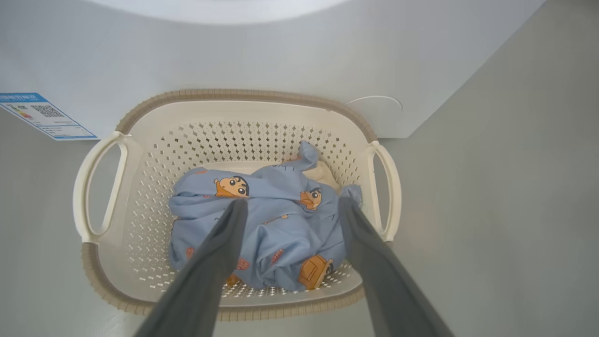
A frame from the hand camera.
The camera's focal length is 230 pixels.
the clothes at 285,219 range from camera (centimetres)	25
which farther point 547,231 vs point 254,130	point 547,231
depth reading for the blue label at 42,115 (centimetres)	28
point 135,241 camera distance (centimetres)	24
